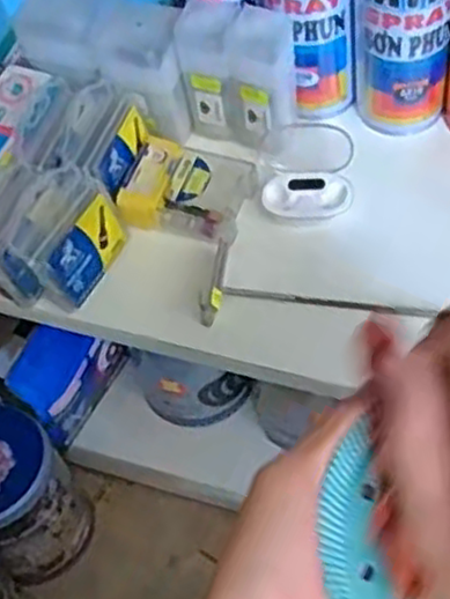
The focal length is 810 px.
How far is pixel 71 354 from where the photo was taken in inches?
29.60

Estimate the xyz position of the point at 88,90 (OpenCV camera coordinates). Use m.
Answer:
(-0.093, -0.143, 0.575)

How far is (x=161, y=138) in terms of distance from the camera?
0.591 m

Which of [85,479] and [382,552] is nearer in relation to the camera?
[382,552]

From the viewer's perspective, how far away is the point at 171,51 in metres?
0.561

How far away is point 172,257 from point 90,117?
10.9 centimetres

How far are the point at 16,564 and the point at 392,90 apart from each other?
0.533 m

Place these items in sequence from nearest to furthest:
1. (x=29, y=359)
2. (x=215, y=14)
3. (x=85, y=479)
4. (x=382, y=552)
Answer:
(x=382, y=552)
(x=215, y=14)
(x=29, y=359)
(x=85, y=479)

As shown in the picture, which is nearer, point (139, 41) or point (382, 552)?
point (382, 552)

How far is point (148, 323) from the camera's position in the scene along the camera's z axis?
0.562 m

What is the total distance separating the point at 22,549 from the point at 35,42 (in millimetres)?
439

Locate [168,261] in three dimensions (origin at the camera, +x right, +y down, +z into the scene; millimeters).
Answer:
(-38, -26, 566)

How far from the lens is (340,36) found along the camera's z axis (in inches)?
22.01

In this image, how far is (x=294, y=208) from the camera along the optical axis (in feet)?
1.838

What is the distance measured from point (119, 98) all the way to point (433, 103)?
222 mm

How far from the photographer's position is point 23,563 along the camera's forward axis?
76.1 cm

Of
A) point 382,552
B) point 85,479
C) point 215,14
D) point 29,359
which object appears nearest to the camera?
point 382,552

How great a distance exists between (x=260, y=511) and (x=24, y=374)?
0.495m

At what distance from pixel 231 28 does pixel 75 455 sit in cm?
48.4

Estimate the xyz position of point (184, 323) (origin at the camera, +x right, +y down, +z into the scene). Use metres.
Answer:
(-0.027, 0.016, 0.562)

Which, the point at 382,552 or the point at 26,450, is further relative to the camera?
the point at 26,450

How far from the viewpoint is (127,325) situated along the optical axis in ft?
1.837

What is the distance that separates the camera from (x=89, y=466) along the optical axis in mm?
863
